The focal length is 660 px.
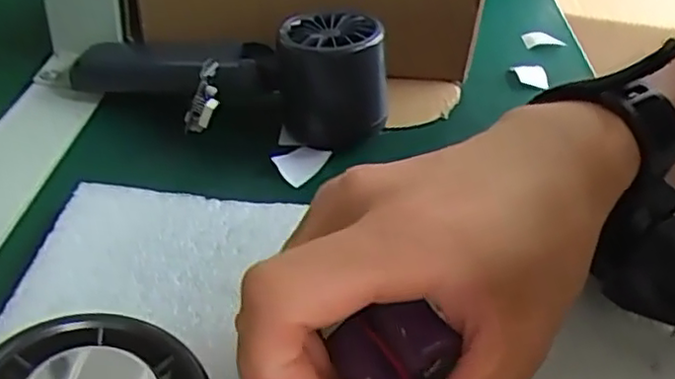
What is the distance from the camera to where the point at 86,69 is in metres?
0.354

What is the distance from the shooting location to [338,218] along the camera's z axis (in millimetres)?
174

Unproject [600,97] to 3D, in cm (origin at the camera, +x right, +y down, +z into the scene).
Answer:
(9.6, -3.4, 23.8)

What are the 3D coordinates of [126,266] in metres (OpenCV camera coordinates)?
(-0.080, 0.029, 0.252)

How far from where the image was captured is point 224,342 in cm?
22.9

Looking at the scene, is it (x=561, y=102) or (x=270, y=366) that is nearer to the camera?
(x=270, y=366)

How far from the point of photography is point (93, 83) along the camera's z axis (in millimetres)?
354

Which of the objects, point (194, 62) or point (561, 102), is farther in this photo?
point (194, 62)

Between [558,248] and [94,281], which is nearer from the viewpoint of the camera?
[558,248]

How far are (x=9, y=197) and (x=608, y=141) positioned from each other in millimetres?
279

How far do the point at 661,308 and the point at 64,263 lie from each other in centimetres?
21.5

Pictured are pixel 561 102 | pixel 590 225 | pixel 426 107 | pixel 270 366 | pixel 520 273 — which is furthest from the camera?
pixel 426 107

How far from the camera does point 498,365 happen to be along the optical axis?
0.563 feet

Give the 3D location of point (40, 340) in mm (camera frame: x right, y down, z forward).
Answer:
(-70, 36, 159)

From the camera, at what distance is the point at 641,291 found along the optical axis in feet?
0.754

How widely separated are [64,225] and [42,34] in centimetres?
16.8

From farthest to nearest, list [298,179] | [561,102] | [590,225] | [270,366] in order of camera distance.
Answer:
[298,179] > [561,102] > [590,225] > [270,366]

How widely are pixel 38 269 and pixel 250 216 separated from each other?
82mm

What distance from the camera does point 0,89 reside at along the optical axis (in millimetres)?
421

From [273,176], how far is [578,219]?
0.162 m

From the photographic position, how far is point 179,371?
0.541 feet

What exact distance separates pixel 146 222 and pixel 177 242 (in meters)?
0.018

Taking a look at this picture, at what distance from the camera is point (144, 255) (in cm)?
25.8
